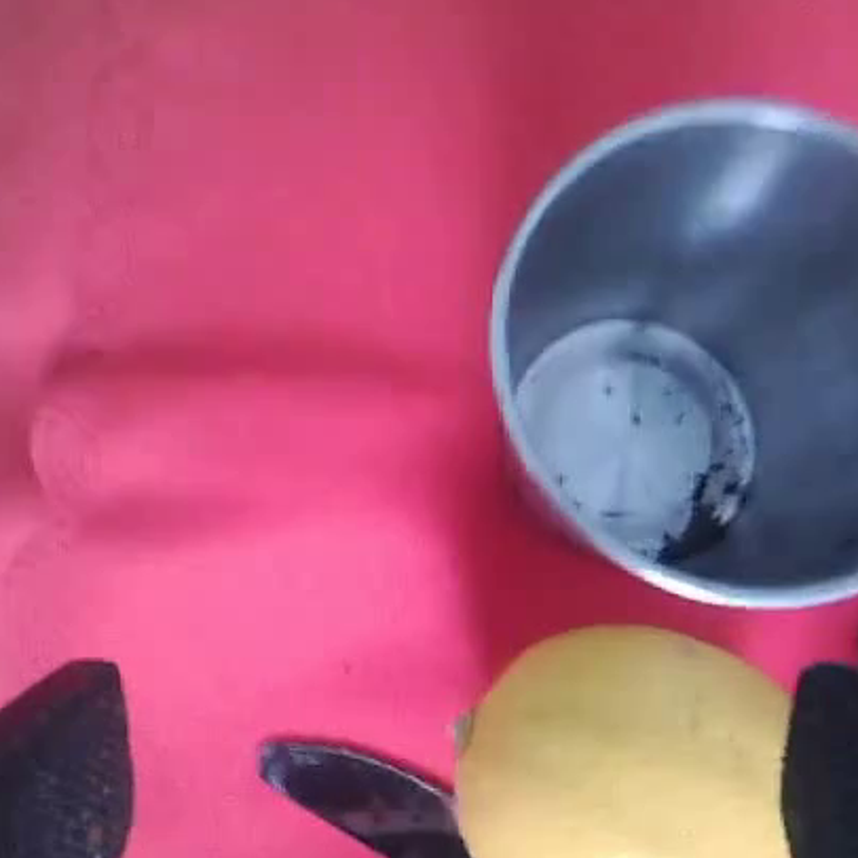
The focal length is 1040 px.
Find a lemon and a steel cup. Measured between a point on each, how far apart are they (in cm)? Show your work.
Lemon: pixel (628, 795), depth ≈ 16.5 cm
Steel cup: pixel (755, 341), depth ≈ 21.7 cm
Offset in the image plane ≈ 8.4 cm
Depth offset = 21.7 − 16.5 = 5.2 cm
Total distance = √(offset in the image plane² + depth offset²) = √(8.4² + 5.2²) = 9.9 cm
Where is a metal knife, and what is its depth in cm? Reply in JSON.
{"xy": [364, 795], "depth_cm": 20.9}
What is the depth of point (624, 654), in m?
0.175
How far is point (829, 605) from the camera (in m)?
0.223
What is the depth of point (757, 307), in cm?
20.7
